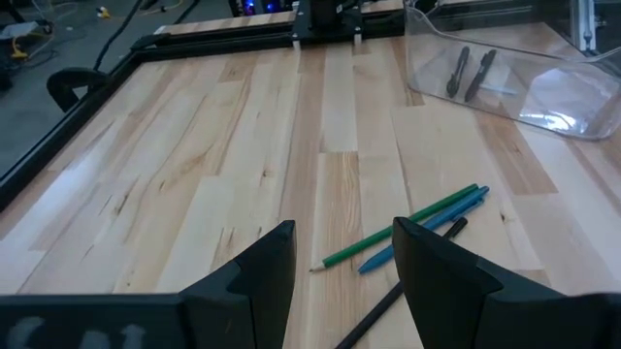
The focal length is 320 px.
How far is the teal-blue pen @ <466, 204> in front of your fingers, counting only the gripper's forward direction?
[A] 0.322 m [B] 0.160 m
[B] 0.160 m
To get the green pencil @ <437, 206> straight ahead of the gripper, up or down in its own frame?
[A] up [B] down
[B] down
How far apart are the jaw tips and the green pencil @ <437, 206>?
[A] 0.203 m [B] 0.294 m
[A] 0.203 m
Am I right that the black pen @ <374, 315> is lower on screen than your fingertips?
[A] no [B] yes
[B] yes
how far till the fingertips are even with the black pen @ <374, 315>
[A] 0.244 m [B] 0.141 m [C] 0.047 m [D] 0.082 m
[D] 0.082 m
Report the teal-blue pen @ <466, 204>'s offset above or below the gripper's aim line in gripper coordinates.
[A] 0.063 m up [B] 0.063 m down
[B] 0.063 m down
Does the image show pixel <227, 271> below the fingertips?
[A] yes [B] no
[A] yes
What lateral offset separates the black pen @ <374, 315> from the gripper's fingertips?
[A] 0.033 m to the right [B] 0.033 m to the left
[A] 0.033 m to the right
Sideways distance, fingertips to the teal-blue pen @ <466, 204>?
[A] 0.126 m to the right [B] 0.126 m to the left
[A] 0.126 m to the right
